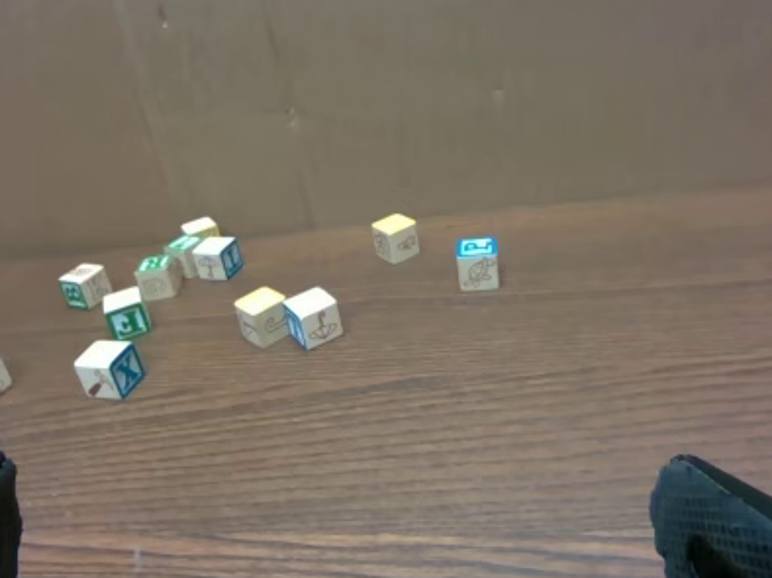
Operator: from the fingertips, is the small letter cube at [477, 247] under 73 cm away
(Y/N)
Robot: Y
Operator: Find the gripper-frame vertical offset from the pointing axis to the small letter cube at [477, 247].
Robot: 12.6 cm down
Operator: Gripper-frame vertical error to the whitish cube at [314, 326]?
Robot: 16.5 cm down
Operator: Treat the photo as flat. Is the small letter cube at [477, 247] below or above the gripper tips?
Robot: Above
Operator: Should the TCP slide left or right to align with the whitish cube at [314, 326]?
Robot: Left
